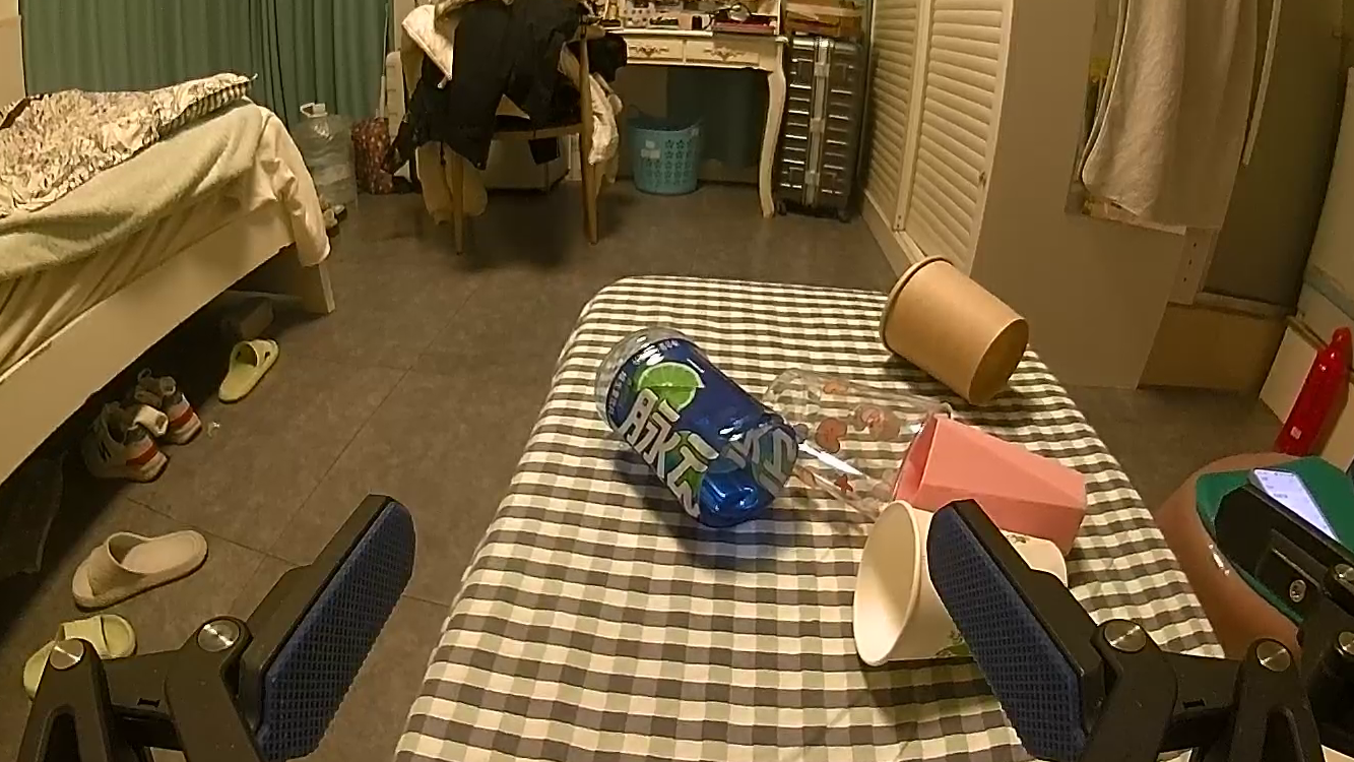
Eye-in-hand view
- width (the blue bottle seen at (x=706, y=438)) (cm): 6.0
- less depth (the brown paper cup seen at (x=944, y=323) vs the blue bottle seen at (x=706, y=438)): blue bottle
